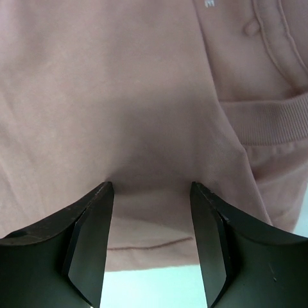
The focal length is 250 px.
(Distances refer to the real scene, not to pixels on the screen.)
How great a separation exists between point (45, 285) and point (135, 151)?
8.8cm

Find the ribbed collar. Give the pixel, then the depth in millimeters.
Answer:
(287, 115), 124 millimeters

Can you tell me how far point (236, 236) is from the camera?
6.9cm

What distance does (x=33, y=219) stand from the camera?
0.165 meters

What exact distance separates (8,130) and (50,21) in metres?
0.065

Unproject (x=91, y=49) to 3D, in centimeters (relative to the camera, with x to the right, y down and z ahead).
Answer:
(-3.1, -5.1, 12.3)

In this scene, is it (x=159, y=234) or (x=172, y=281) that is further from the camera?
(x=172, y=281)

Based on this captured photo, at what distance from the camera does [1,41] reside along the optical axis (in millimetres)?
126

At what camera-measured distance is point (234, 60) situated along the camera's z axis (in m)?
0.120

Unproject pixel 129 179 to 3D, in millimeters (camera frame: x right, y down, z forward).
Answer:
(-14, 15, 146)

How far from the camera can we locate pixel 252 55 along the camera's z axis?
119 mm

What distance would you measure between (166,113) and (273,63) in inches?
2.21

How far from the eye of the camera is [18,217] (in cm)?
16.5

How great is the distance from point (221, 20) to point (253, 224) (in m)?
0.090

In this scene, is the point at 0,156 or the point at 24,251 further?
the point at 0,156

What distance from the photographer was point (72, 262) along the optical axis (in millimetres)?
76

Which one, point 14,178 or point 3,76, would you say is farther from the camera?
point 14,178

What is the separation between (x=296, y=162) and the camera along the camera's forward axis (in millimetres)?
133
